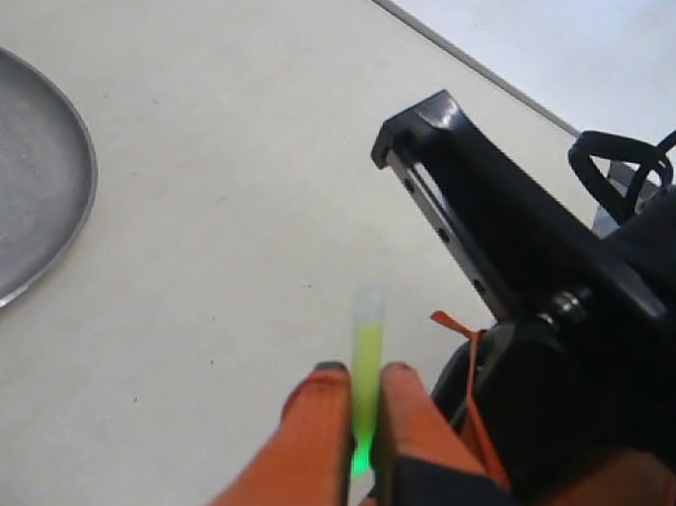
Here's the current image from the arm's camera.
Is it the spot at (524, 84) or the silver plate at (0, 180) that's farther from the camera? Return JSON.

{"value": "spot at (524, 84)"}

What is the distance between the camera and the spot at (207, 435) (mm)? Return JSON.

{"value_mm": 376}

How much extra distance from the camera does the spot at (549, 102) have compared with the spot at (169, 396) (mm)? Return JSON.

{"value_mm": 319}

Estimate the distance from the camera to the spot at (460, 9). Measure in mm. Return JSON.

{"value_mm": 747}

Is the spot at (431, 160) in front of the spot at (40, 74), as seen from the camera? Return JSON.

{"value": true}

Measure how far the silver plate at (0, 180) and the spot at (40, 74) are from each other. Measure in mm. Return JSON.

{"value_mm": 94}

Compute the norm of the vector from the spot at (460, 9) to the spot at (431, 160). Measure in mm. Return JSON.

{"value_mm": 633}

